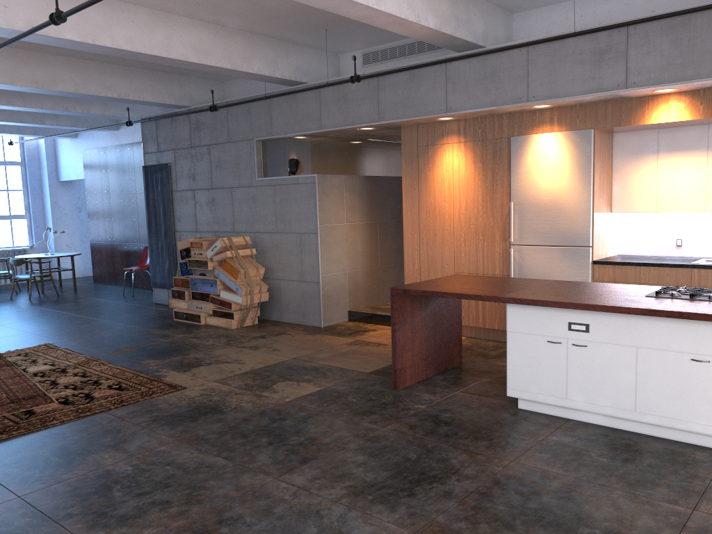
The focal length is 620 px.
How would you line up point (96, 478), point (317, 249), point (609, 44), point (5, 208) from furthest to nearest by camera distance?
1. point (5, 208)
2. point (317, 249)
3. point (609, 44)
4. point (96, 478)

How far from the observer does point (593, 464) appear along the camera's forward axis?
13.2ft

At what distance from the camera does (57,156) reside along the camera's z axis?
15.5m

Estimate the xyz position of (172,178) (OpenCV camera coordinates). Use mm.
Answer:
(-3618, -1763, 10631)

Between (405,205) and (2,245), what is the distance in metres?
12.0

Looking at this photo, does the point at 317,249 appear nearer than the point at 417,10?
No

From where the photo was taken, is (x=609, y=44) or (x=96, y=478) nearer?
(x=96, y=478)

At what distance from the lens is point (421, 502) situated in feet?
11.7

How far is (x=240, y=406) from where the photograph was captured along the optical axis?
17.7ft

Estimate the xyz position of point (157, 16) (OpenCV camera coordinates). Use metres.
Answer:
(-2.56, -3.00, 7.00)

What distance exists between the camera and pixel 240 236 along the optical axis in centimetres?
906

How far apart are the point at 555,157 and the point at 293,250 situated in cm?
398

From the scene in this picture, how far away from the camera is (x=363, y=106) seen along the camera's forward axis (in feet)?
25.6

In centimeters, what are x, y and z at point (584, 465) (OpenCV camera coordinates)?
(132, 120, 400)

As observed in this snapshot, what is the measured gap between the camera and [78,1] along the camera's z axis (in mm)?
6315

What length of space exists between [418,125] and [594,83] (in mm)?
2496

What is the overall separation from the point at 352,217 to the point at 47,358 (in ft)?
14.3

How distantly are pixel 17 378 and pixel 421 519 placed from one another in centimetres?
499

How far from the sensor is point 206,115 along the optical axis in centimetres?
983

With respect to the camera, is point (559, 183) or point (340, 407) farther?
point (559, 183)

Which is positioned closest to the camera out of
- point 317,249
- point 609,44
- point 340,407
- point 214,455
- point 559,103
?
point 214,455

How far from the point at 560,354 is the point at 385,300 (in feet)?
17.1

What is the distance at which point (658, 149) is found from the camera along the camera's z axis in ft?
21.8
